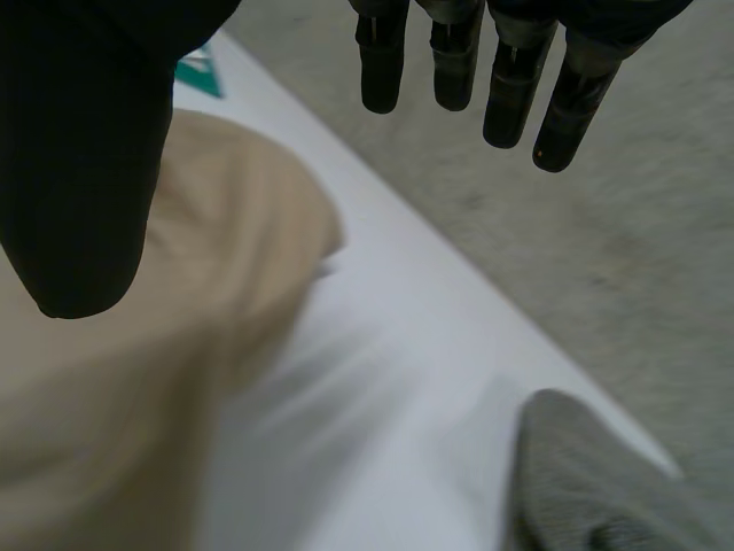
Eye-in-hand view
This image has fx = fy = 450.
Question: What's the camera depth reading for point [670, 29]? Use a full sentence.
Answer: In this image, the depth of point [670, 29] is roughly 0.518 m.

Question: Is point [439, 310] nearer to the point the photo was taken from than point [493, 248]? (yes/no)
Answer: yes

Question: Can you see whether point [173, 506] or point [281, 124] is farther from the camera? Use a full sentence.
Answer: For point [173, 506] versus point [281, 124], the deeper object is point [281, 124].

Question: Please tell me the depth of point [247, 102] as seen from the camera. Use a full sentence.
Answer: The camera depth at point [247, 102] is 0.609 m.

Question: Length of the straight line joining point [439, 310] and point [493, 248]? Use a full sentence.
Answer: The straight-line distance between point [439, 310] and point [493, 248] is 0.215 m.

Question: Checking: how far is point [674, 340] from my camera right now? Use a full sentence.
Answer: The distance between the lens and point [674, 340] is 0.575 m.

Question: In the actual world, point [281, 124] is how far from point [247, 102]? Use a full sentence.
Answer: Point [281, 124] and point [247, 102] sit about 0.053 m from each other.

